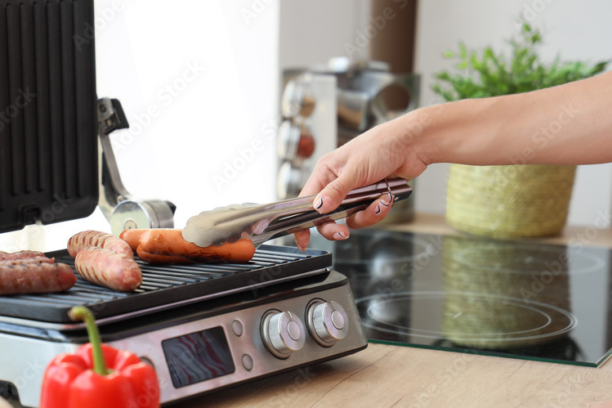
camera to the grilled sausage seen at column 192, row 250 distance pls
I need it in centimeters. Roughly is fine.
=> The camera is 115 centimeters from the grilled sausage seen at column 192, row 250.
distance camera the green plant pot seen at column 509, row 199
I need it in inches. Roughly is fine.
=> It's about 71 inches away.
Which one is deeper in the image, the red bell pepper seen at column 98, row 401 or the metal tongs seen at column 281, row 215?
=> The metal tongs.
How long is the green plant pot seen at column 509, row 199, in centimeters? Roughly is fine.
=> About 16 centimeters, I think.
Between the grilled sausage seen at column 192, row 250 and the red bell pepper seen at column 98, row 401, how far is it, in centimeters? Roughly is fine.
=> 24 centimeters
